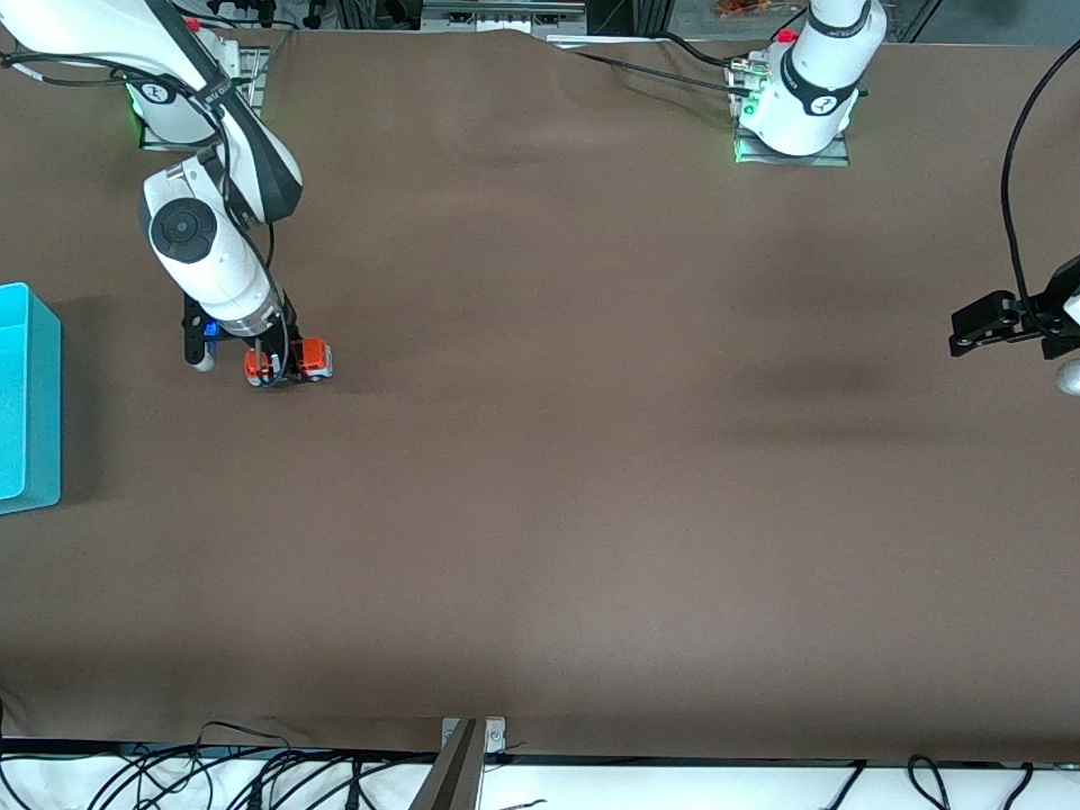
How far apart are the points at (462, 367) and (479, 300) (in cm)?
11.7
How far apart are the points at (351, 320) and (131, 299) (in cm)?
35.2
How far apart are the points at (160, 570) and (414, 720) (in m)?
0.410
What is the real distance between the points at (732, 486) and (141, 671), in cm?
85.9
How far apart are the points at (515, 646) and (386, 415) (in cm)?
38.0
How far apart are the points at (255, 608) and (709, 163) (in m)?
1.002
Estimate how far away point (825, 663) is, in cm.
99.1
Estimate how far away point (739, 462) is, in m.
1.078
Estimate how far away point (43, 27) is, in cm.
65.2
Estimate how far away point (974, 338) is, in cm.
66.6
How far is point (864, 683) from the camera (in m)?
0.981
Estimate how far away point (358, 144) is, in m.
1.257
